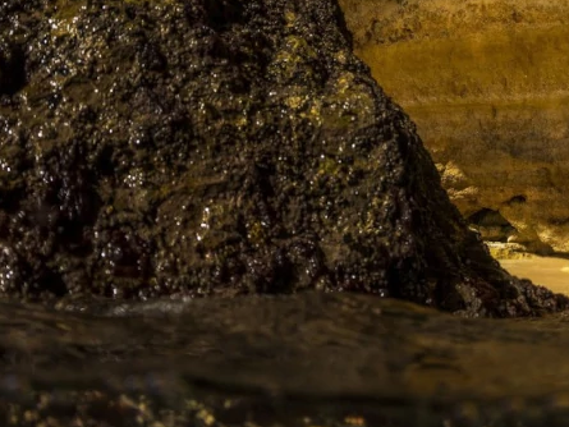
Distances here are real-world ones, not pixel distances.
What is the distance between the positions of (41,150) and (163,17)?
0.53 metres

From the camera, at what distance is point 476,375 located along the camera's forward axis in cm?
310

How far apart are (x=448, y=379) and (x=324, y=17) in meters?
1.27

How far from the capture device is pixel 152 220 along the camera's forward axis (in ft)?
9.86

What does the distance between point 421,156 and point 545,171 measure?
4557mm

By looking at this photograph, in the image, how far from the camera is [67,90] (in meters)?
3.17

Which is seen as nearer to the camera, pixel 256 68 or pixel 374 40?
pixel 256 68

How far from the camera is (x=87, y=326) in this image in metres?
2.91

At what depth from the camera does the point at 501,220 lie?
811cm

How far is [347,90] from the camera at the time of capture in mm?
3306

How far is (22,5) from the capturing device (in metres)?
3.32

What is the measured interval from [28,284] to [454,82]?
18.4ft

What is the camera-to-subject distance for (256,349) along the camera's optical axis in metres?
2.94

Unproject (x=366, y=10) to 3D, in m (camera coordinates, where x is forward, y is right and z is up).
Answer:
(8.57, 0.61, 1.53)

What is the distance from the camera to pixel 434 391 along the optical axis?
3.10 metres

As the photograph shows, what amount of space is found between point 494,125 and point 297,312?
5337 millimetres

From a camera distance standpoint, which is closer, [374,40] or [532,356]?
[532,356]

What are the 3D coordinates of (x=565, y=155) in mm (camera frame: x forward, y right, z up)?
(7673, 1927, 390)

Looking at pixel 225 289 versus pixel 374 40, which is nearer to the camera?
pixel 225 289

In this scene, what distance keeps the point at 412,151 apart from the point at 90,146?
890 mm

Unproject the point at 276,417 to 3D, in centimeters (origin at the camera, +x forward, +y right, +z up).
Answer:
(302, -1, -52)
